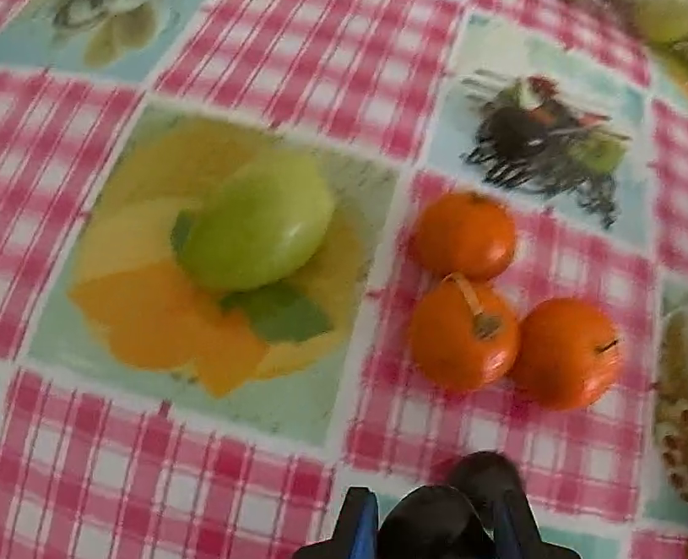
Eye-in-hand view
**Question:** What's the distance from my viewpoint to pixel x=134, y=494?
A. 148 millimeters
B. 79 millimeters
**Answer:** A. 148 millimeters

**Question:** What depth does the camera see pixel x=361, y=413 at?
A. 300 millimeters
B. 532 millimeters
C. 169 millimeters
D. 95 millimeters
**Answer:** C. 169 millimeters

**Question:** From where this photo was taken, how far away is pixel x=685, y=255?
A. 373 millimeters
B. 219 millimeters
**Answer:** B. 219 millimeters

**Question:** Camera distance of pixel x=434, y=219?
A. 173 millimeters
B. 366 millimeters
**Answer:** A. 173 millimeters

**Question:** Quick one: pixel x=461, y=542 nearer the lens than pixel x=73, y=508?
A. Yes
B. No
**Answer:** A. Yes

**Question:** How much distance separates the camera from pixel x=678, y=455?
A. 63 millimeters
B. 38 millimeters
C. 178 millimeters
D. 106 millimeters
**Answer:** C. 178 millimeters

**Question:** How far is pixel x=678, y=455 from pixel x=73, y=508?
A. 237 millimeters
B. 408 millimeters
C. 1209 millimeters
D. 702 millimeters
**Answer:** A. 237 millimeters

